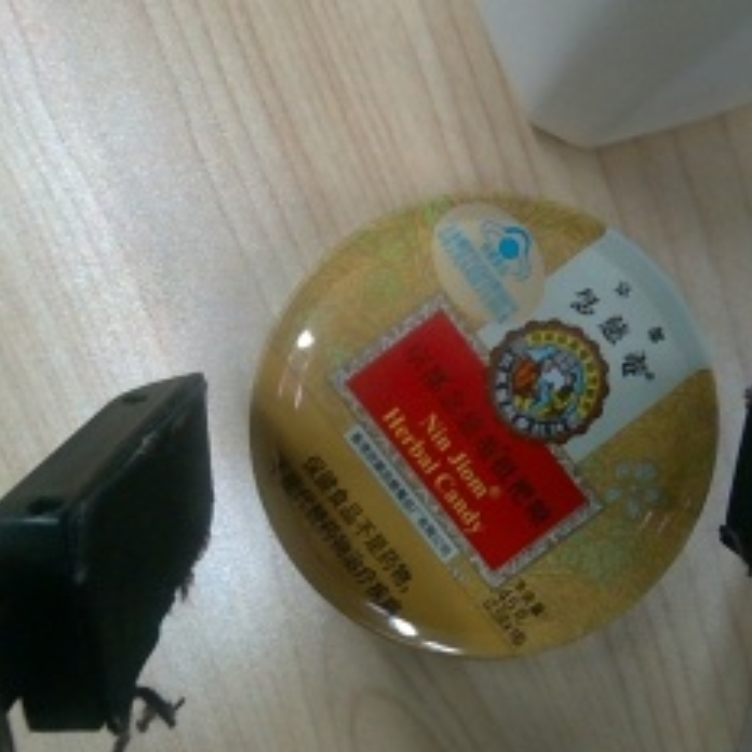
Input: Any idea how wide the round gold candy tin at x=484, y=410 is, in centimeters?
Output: 6.9 cm.
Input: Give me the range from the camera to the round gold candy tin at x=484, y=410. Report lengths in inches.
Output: 4.1 in.
